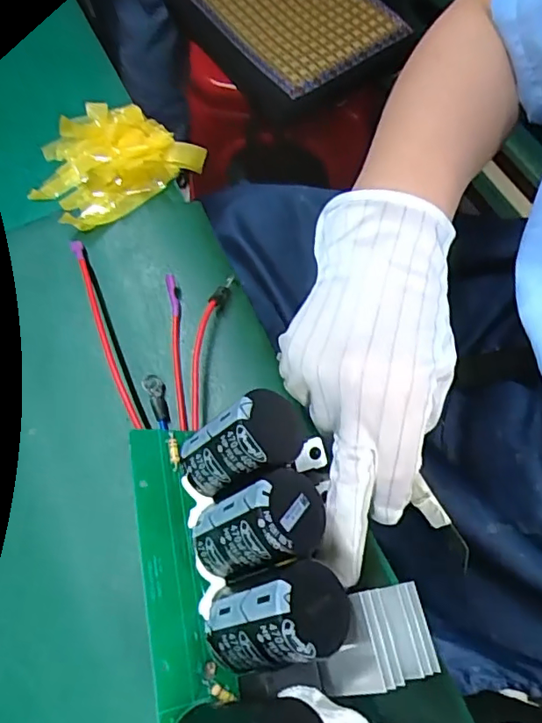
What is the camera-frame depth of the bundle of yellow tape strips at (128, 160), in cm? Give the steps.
Edges: (60, 117), (168, 185)
True size across the view ≈ 9.1 cm
Size in the image = √((168 - 60)² + (185 - 117)²) = 128 px
Focal length ≈ 540 px
Distance from the camera = focal length × true size / size in the image = 540 × 9.1 / 128 = 38.4 cm
